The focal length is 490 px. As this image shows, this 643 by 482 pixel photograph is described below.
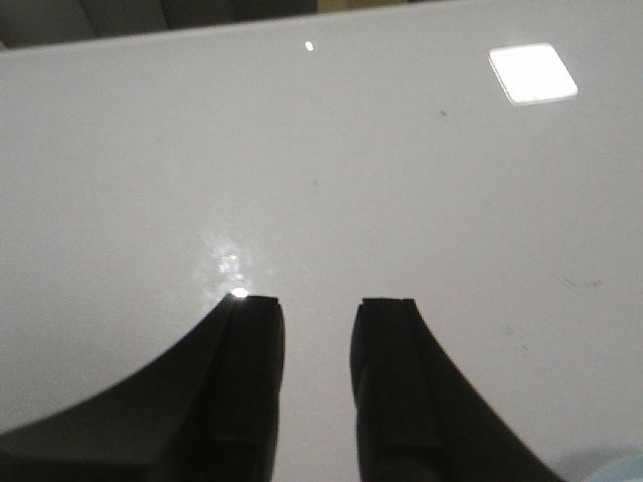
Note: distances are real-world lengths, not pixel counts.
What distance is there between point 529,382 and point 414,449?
35.3 cm

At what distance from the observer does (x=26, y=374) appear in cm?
38.4

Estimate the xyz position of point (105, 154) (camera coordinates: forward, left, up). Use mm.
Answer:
(510, 223, 67)

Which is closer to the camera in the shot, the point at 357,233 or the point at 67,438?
the point at 67,438

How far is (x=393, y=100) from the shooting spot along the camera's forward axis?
1.814 ft

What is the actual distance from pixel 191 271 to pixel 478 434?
1.268ft

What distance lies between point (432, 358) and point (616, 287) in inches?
15.91

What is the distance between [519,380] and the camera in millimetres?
379

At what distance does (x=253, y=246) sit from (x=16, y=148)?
28.2 centimetres

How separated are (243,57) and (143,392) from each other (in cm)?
56.8

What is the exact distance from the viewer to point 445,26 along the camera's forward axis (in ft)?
2.052

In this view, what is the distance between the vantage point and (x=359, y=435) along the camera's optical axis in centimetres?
8.9

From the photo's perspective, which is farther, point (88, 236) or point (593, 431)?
point (88, 236)

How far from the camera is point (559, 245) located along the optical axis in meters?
0.446

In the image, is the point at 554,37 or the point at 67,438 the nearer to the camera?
the point at 67,438

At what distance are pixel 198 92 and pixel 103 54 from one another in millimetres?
138

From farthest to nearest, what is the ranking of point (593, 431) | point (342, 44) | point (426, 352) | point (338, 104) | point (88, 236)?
1. point (342, 44)
2. point (338, 104)
3. point (88, 236)
4. point (593, 431)
5. point (426, 352)

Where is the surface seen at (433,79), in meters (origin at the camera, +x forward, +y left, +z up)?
(0.572, -0.129, 0.161)

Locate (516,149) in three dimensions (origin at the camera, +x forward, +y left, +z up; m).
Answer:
(0.511, -0.201, 0.072)

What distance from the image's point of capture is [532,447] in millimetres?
352

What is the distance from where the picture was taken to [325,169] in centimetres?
49.8

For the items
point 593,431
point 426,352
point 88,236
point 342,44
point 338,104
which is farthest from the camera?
point 342,44

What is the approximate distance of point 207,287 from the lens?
0.424 meters
